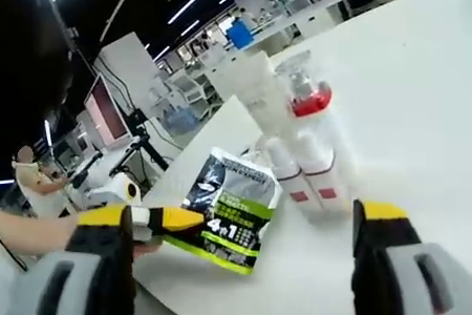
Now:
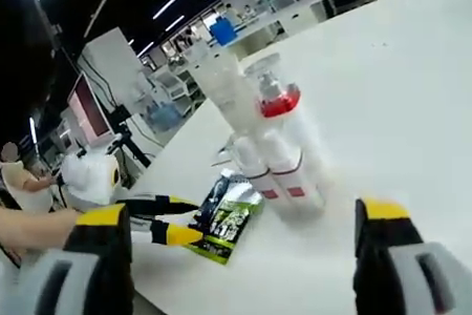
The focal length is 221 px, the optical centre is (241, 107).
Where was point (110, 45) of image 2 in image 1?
[127, 49]
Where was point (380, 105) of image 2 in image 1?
[404, 105]
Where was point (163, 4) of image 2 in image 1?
[178, 9]
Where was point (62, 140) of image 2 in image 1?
[78, 143]
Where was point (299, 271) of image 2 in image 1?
[328, 275]
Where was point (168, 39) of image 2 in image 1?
[184, 43]
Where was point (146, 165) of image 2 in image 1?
[164, 168]
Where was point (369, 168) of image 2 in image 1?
[397, 168]
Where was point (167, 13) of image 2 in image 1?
[182, 17]
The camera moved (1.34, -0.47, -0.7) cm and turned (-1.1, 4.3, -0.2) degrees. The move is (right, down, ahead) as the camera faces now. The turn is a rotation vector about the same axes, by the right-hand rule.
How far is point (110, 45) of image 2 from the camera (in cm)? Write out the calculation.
In image 1: (127, 49)
Lens distortion: too large to triangulate
Depth ≈ 405.9 cm
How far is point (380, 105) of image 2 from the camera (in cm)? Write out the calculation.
In image 1: (404, 105)
Lens distortion: too large to triangulate
Depth ≈ 29.5 cm
